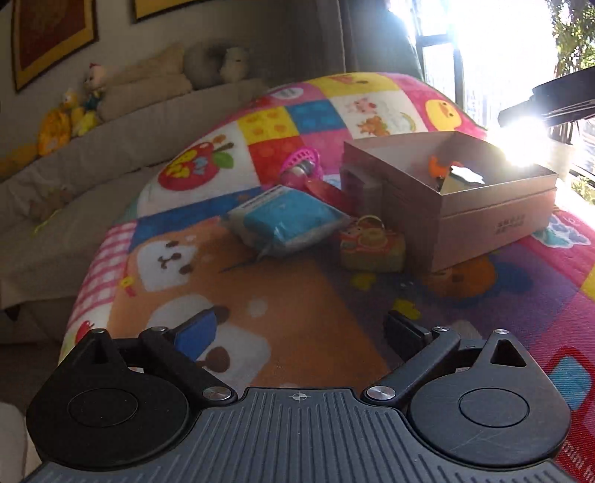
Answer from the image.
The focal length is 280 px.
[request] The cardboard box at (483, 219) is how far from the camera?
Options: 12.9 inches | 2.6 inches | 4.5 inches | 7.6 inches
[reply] 7.6 inches
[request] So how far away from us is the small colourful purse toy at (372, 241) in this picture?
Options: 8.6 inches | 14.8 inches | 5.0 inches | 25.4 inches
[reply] 8.6 inches
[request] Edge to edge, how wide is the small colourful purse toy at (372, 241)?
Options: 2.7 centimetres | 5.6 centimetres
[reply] 5.6 centimetres
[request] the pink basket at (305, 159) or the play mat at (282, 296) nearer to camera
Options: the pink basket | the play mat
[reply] the play mat
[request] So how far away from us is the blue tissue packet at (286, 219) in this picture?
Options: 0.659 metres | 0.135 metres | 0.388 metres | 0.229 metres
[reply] 0.229 metres
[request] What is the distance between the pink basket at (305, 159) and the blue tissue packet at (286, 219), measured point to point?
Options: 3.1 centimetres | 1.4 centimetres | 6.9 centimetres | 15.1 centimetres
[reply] 15.1 centimetres
